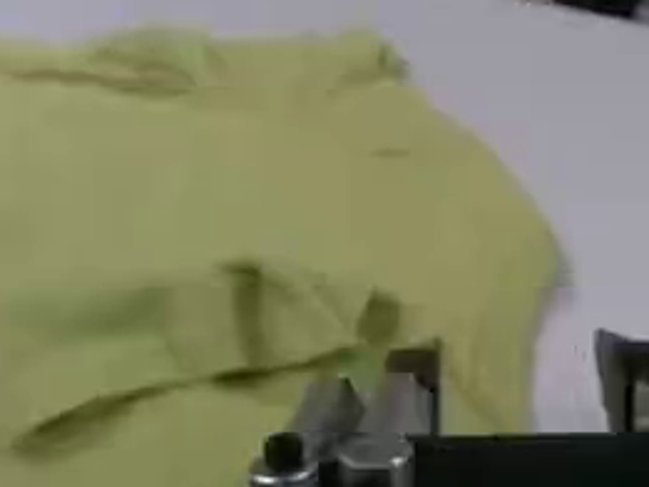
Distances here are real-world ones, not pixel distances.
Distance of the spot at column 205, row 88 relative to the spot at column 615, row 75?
It comes to 28.6 centimetres.
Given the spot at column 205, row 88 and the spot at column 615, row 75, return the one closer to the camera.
The spot at column 205, row 88 is nearer.
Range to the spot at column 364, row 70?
It's roughly 50.8 centimetres from the lens.
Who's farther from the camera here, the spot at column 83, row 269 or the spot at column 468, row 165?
My answer is the spot at column 468, row 165.
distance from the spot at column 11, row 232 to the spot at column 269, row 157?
roughly 12.2 centimetres
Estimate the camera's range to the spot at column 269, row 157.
Somewhere near 42.0 centimetres.
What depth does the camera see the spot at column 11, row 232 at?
Depth: 35.0 centimetres.
